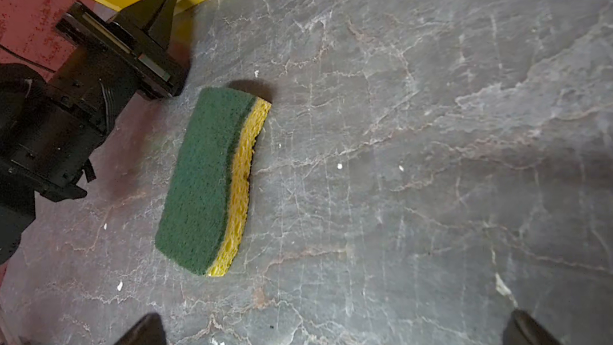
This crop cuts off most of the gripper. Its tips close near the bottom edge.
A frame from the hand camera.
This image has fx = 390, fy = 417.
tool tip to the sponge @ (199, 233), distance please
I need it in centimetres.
Approximately 16.5 centimetres
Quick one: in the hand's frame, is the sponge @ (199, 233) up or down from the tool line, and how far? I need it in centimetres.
Down by 7.7 centimetres
